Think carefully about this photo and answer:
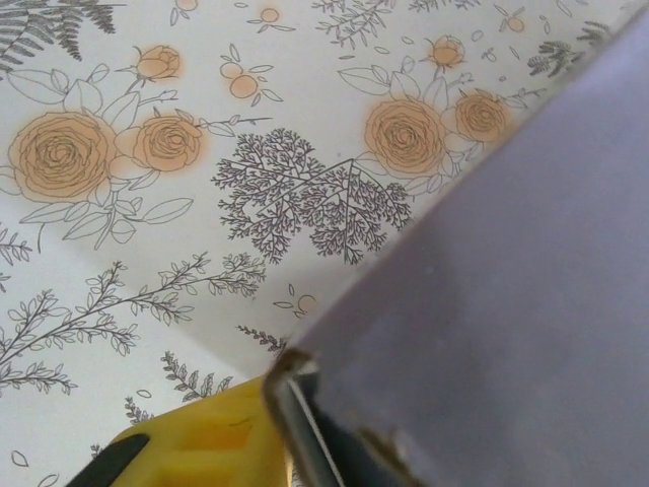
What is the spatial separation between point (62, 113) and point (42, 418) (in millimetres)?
120

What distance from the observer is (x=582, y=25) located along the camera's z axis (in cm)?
22.0

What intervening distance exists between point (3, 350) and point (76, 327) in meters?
0.024

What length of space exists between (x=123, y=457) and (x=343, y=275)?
0.374ft

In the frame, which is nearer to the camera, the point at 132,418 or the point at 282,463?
the point at 282,463

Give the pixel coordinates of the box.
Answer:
(507, 274)

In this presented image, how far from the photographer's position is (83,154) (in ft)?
0.530

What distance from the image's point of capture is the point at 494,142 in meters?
0.188

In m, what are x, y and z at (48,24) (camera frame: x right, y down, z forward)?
(-0.124, -0.097, 0.173)

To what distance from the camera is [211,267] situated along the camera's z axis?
0.158 m

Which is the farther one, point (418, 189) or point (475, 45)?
point (475, 45)

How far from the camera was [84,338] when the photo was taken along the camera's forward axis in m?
0.145

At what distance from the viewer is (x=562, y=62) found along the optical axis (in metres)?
0.211

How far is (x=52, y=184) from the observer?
15.7 centimetres

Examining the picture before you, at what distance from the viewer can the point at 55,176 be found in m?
0.158

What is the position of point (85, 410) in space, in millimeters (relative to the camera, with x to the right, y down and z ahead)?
(-86, 59, 139)

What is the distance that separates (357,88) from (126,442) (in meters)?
0.171

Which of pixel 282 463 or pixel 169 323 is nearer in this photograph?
pixel 282 463
